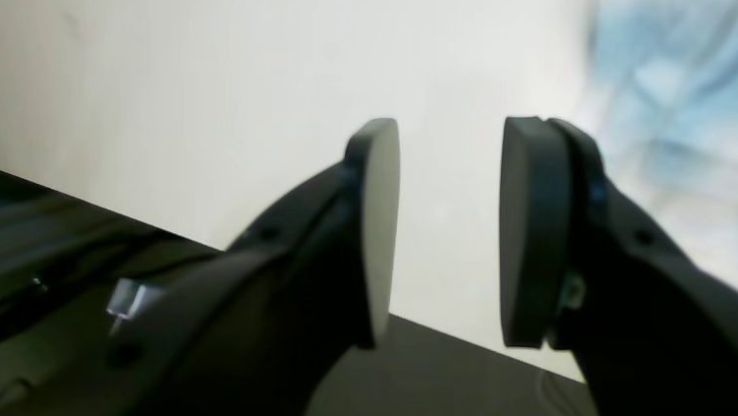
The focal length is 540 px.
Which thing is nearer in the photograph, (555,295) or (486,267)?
(555,295)

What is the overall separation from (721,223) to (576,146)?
11.2 cm

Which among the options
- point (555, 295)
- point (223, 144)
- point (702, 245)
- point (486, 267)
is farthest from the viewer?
point (223, 144)

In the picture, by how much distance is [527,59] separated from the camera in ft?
0.627

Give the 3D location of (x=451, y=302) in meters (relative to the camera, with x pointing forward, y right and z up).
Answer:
(0.264, 0.042, -0.047)

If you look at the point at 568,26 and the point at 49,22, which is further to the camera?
the point at 49,22

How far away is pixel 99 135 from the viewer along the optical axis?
42.2cm

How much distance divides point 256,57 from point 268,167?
0.062 meters

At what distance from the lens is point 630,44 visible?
0.162m

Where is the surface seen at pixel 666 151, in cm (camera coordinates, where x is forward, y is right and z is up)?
(16.7, 10.1, 1.9)

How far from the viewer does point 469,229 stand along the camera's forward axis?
0.238 m

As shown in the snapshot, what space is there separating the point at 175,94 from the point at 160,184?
0.252ft

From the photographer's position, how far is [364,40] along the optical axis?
24.2cm

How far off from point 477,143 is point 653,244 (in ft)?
0.480

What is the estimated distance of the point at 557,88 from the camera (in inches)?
7.33

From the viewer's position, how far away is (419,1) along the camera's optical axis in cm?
21.6

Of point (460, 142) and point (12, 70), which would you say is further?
point (12, 70)

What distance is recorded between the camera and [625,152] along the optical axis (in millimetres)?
176

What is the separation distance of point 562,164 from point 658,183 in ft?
0.365

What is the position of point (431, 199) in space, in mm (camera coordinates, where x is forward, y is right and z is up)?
(248, 30, 4)

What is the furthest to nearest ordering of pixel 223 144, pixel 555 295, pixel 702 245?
pixel 223 144 → pixel 702 245 → pixel 555 295

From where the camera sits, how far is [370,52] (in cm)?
24.2

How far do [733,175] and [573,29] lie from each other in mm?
73
